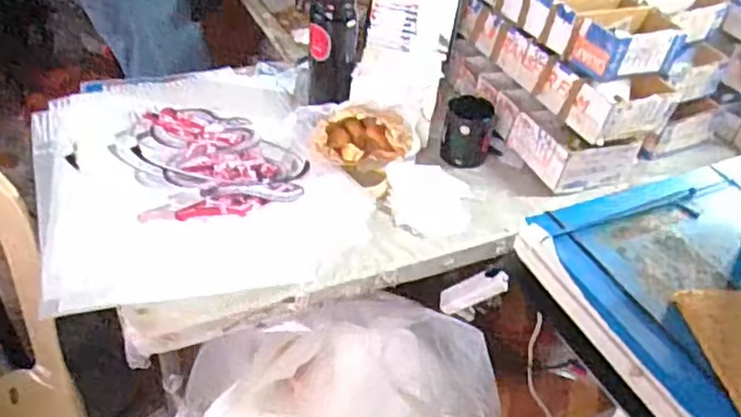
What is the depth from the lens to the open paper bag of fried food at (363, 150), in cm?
102.0
